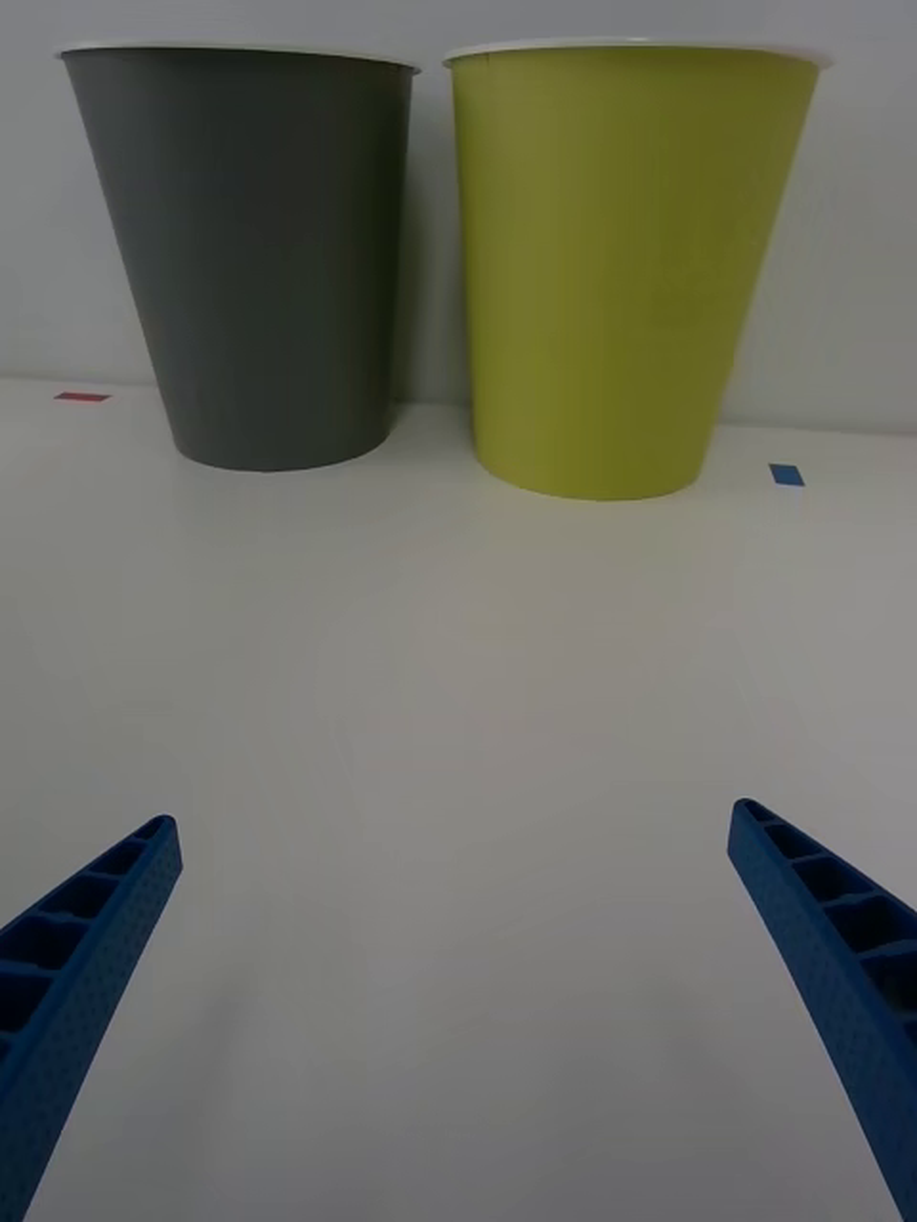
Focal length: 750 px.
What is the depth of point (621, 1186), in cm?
16.4
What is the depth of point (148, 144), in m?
0.385
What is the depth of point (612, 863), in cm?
23.7
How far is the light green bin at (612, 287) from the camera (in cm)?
38.2
